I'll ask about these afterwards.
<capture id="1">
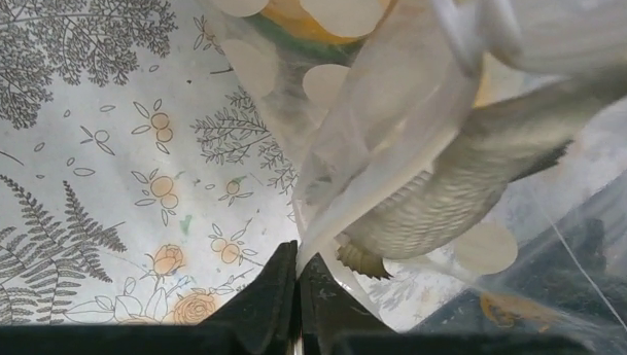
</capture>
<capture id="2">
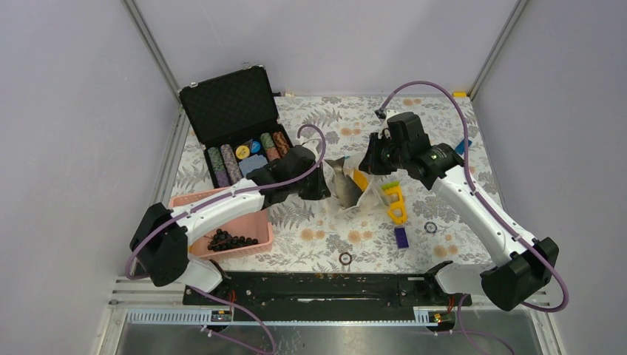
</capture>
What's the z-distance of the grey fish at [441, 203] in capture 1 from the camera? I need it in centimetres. 12.0 cm
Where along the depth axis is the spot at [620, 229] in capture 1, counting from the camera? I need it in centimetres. 50.1 cm
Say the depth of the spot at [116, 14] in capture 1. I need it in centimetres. 22.8 cm
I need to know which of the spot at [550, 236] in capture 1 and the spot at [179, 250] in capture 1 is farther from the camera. the spot at [550, 236] in capture 1
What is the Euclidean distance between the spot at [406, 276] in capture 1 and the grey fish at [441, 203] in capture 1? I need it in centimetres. 25.5 cm
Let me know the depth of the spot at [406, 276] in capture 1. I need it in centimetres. 36.0 cm
